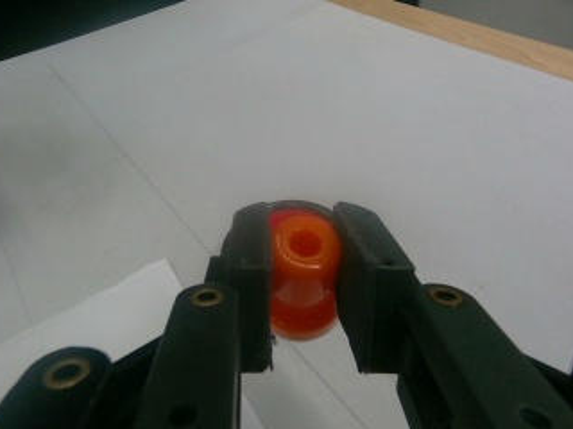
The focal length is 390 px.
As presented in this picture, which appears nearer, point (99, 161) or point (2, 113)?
point (99, 161)

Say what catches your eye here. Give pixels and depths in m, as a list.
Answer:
- small orange bottle [303, 272]: 0.090 m

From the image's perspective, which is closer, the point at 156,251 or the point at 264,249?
the point at 264,249

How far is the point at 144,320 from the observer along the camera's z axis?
183 mm

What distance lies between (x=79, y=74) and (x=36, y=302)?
0.836 ft

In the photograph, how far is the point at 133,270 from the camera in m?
0.20

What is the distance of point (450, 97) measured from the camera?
0.30 meters

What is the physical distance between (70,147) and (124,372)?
270 mm

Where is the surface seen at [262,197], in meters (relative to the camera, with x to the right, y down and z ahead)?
(-0.015, -0.010, 0.237)

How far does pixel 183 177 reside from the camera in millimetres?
253

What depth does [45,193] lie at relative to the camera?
0.816ft

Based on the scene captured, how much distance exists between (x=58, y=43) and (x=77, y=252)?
0.35 metres

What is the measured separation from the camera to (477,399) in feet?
0.16

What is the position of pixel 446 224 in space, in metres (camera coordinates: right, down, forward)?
(0.087, 0.005, 0.216)

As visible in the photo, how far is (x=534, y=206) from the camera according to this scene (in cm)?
22.2

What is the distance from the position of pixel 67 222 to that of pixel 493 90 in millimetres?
319

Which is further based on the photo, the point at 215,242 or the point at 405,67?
the point at 405,67

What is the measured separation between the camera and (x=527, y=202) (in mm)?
225
